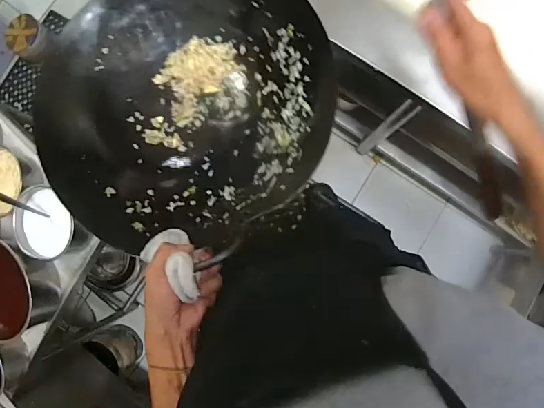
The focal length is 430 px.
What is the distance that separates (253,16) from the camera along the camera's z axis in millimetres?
597

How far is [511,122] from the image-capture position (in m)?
0.343

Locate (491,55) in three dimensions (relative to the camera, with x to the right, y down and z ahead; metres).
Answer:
(0.192, -0.123, 0.318)

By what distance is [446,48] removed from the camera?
1.106ft

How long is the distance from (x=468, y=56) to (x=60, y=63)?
56.8cm

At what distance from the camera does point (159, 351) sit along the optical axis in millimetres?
447

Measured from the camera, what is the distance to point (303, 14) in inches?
21.49

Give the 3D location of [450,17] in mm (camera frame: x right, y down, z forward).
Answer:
(162, -163, 333)

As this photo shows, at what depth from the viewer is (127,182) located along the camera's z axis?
22.92 inches

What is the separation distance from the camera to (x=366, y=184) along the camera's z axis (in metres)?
1.418

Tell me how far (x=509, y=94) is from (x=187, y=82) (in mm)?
470

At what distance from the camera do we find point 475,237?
132.0cm

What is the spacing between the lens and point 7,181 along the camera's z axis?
1.972 feet

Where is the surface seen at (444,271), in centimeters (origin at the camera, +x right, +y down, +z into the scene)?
(59.9, 25.5, 141.1)
